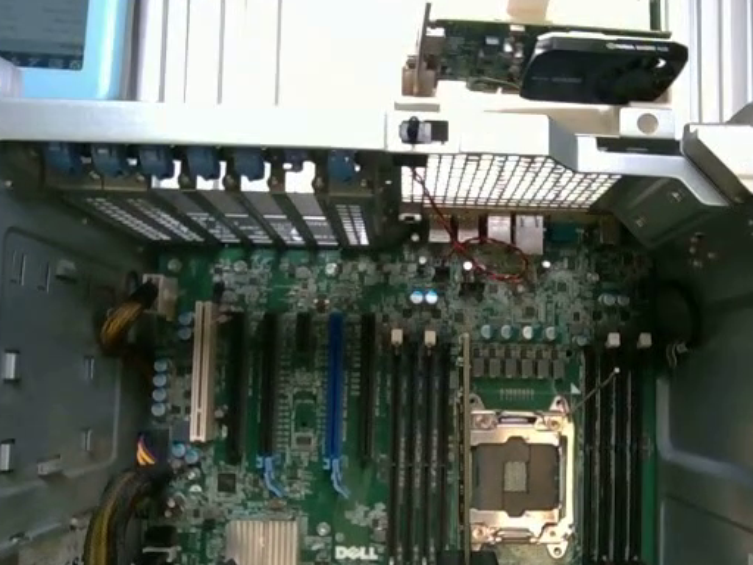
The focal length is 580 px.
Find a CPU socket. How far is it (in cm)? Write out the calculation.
Position in the image: (521, 448)
Opposite edges: (522, 411), (522, 542)
Apparent span = 542 − 411 = 131 px
Real span ≈ 8.3 cm
Depth = focal length × real span / apparent span = 580 × 8.3 / 131 = 36.7 cm
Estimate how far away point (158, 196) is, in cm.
27.5
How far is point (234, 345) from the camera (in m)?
0.366
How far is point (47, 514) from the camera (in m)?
0.273
